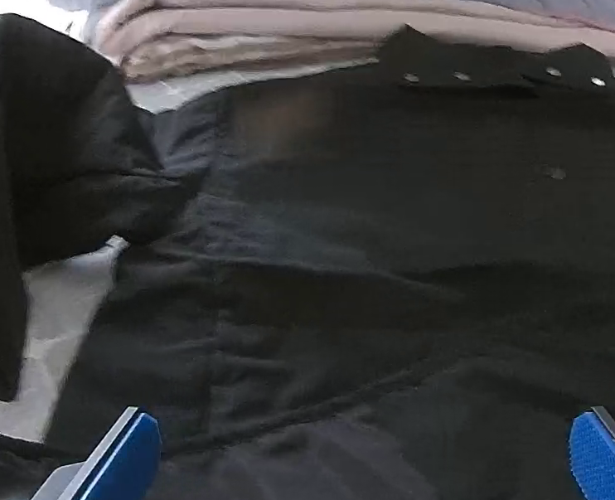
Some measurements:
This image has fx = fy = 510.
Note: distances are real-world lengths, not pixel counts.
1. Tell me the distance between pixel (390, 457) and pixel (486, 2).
Around 57.3 centimeters, point to point.
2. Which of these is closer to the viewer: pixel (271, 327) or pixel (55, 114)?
That would be pixel (271, 327).
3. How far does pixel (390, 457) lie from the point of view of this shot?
The camera is 19.7 centimeters from pixel (390, 457).
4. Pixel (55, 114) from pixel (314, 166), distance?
I get 19.3 centimeters.
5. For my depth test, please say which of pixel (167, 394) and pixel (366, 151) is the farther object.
Pixel (366, 151), by depth.
